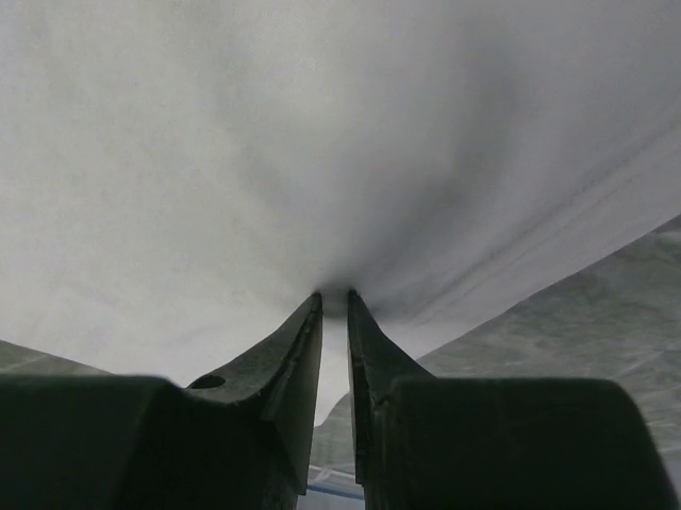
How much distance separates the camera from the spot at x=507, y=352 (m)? 0.172
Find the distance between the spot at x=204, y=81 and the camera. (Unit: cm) 8.8
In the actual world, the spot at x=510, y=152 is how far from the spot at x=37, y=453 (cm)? 9.7
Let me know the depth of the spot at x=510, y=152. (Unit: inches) 3.8
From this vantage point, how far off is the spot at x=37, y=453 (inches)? 1.2
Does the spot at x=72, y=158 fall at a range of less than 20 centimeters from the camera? yep
